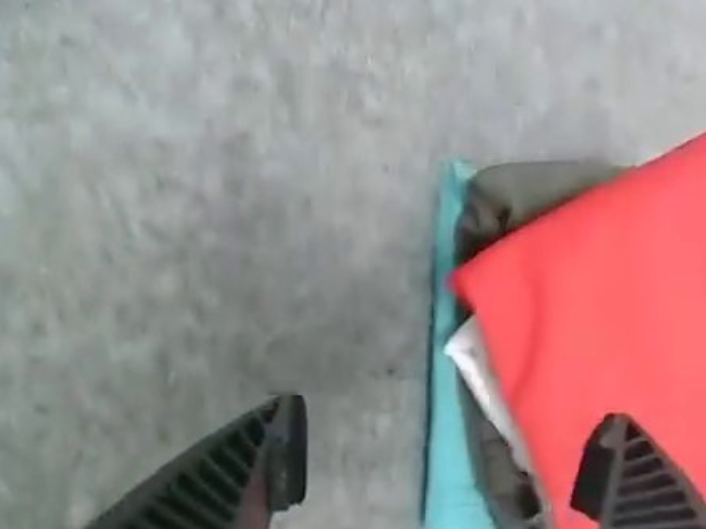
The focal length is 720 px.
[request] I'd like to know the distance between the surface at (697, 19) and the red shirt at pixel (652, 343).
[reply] About 32.2 centimeters.
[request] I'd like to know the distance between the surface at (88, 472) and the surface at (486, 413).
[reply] About 14.1 centimeters.
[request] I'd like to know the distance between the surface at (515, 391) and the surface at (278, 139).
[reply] About 12.0 centimeters.
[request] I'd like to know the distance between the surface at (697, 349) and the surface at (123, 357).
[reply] About 19.1 centimeters.
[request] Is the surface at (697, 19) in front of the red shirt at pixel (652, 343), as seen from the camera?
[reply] No.
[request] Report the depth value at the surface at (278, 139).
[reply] About 25.7 centimeters.
